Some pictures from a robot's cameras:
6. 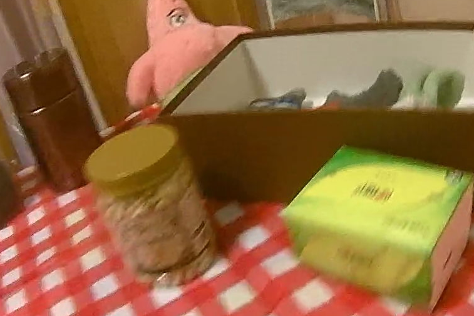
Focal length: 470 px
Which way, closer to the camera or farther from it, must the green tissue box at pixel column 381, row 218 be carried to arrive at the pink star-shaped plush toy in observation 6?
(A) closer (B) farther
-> (B)
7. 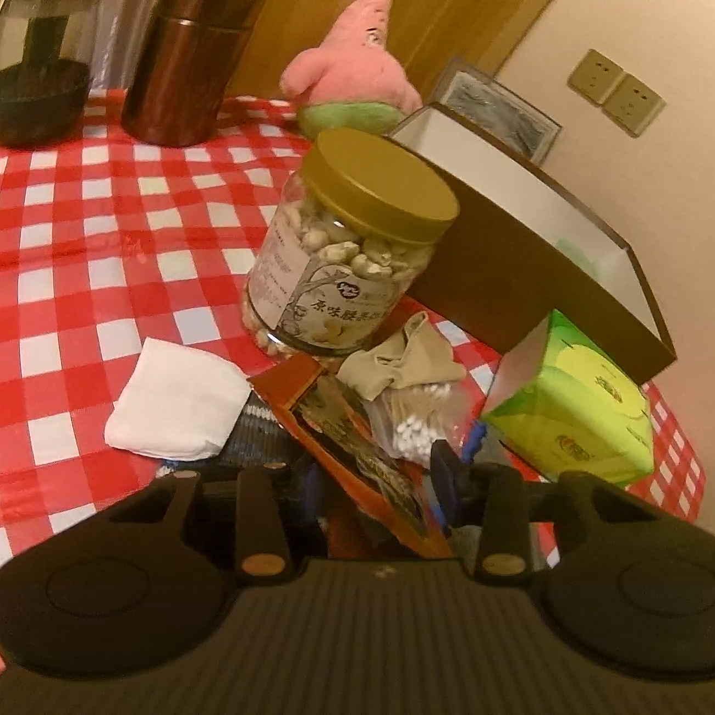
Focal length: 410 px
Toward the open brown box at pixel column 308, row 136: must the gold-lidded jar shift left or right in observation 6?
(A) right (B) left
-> (A)
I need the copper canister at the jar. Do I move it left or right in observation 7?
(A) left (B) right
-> (B)
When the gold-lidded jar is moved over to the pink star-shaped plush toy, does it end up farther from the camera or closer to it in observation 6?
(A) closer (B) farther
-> (B)
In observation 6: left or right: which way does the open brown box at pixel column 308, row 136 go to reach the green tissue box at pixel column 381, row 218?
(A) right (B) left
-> (A)
